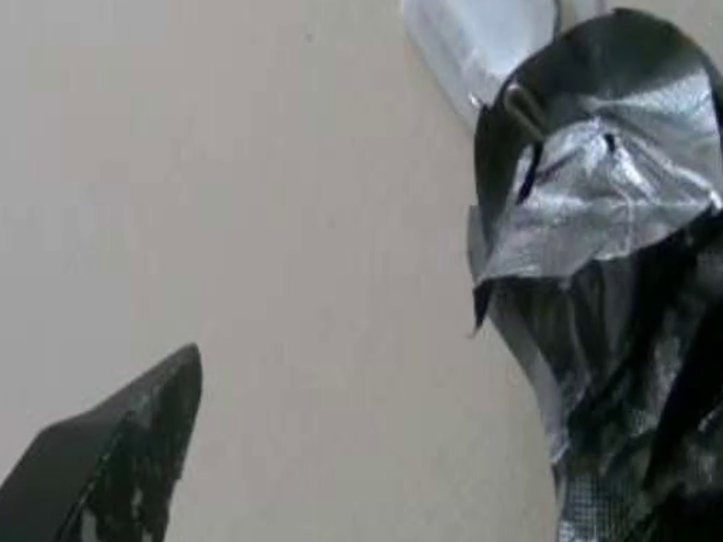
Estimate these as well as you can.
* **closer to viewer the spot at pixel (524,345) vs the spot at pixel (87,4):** the spot at pixel (524,345)
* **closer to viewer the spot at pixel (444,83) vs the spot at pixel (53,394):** the spot at pixel (444,83)
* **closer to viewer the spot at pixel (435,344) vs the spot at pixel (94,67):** the spot at pixel (435,344)
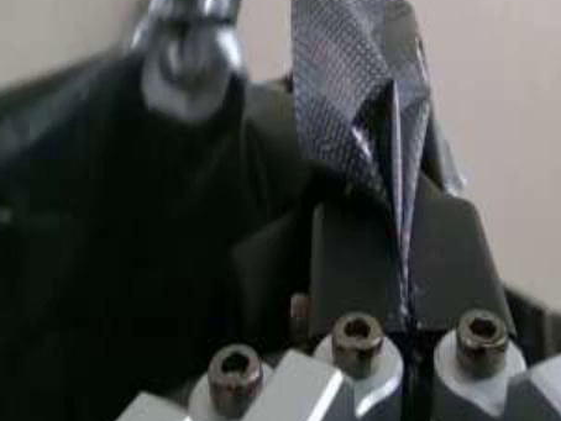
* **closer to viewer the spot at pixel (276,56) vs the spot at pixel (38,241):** the spot at pixel (38,241)
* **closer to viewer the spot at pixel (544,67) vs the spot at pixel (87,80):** the spot at pixel (87,80)
